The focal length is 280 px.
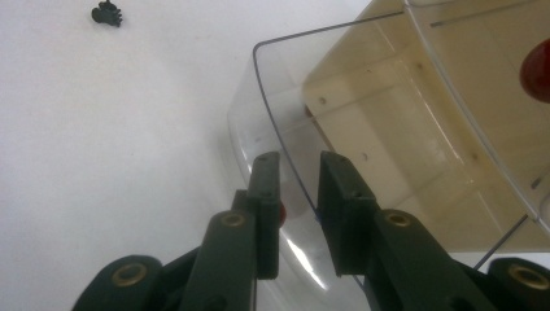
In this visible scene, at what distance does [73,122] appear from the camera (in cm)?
14.8

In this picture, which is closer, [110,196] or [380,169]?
[110,196]

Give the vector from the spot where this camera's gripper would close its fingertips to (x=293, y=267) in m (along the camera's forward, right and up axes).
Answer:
(0.052, 0.002, -0.059)

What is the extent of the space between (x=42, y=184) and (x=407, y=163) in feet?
0.74

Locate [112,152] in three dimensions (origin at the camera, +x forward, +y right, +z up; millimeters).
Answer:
(151, -87, 2)

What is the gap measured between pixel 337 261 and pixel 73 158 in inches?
5.47

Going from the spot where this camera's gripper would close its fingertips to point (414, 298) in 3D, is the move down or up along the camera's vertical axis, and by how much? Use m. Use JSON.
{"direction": "down", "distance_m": 0.018}

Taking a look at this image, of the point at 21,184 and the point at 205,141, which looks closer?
the point at 21,184

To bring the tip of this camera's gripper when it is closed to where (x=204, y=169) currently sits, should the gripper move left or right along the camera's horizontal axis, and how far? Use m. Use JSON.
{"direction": "left", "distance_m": 0.051}

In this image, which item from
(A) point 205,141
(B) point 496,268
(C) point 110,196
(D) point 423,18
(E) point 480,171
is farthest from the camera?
(E) point 480,171

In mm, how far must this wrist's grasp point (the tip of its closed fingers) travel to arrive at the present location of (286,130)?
83

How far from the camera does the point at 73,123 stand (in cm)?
14.7

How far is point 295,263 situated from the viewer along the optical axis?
162 millimetres

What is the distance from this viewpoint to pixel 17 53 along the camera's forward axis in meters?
0.15

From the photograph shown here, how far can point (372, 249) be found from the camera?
0.07 meters

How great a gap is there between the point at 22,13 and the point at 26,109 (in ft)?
0.19

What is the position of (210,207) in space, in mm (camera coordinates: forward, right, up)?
(162, -37, -30)

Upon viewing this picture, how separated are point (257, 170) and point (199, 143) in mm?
91

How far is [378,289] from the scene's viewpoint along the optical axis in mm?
68

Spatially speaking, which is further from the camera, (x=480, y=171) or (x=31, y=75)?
(x=480, y=171)

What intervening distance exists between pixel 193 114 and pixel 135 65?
46 millimetres

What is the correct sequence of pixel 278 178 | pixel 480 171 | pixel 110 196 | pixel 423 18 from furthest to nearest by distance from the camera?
pixel 480 171 → pixel 110 196 → pixel 423 18 → pixel 278 178

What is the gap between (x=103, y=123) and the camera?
153 millimetres

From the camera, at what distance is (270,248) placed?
2.98 inches

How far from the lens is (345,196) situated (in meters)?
0.08

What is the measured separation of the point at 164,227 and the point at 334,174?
104 millimetres

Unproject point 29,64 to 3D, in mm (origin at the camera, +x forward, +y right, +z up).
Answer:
(148, -130, 48)
